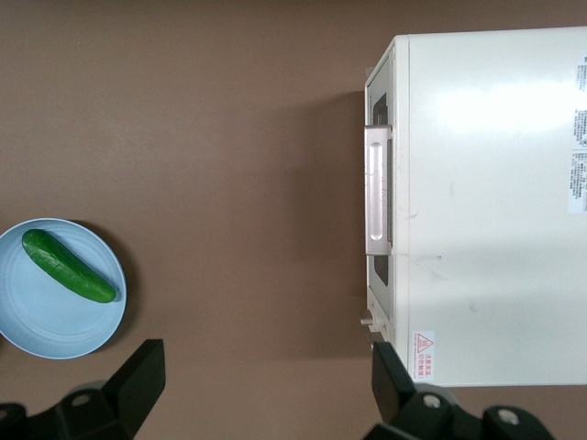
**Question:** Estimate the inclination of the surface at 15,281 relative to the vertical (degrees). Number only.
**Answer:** 73

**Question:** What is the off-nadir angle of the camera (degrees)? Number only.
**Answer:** 5

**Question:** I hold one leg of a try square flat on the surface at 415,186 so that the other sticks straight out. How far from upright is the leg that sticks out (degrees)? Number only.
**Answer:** 3

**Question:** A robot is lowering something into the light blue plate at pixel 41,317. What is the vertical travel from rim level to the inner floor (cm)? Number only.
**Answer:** 2.1

